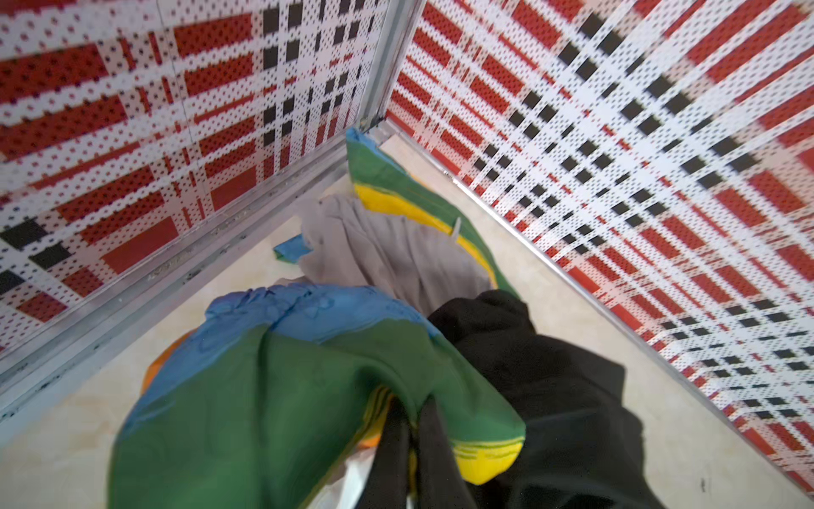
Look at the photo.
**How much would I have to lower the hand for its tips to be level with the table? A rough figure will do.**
9 inches.

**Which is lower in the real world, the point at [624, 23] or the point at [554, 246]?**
The point at [554, 246].

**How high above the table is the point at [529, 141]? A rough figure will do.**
5 inches.

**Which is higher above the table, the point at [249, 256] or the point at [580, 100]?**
The point at [580, 100].

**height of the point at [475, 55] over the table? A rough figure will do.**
6 inches.

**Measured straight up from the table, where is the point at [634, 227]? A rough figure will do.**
5 inches.

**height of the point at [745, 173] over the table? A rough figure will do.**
10 inches.

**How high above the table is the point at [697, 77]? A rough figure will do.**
12 inches.

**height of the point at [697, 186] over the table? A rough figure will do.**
9 inches.

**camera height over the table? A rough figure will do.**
13 inches.

